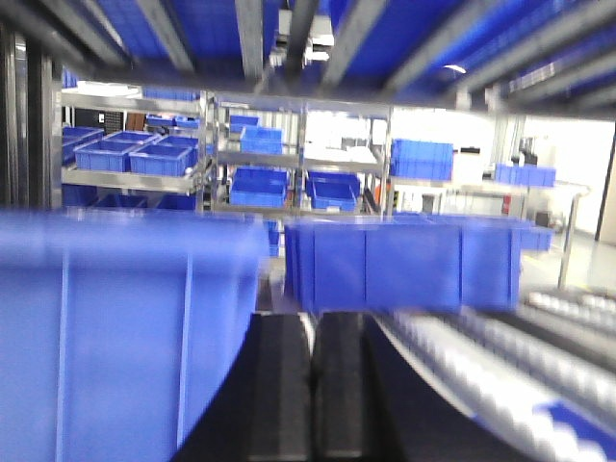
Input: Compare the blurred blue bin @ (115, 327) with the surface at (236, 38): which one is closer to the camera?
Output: Out of the blurred blue bin @ (115, 327) and the surface at (236, 38), closest to the camera is the blurred blue bin @ (115, 327).
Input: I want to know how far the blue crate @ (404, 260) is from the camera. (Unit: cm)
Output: The blue crate @ (404, 260) has a depth from the camera of 92.9 centimeters.
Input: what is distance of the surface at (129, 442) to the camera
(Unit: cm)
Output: The z-distance from the camera to the surface at (129, 442) is 30.0 centimeters.
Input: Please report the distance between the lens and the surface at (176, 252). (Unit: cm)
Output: The z-distance from the camera to the surface at (176, 252) is 30.0 centimeters.
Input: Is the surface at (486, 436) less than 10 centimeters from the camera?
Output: Yep.
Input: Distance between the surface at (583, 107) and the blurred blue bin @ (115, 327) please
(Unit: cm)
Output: The 3D distance between the surface at (583, 107) and the blurred blue bin @ (115, 327) comes to 103.8 centimeters.
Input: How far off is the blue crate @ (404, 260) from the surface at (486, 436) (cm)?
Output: The surface at (486, 436) and the blue crate @ (404, 260) sit about 87.7 centimeters from each other.
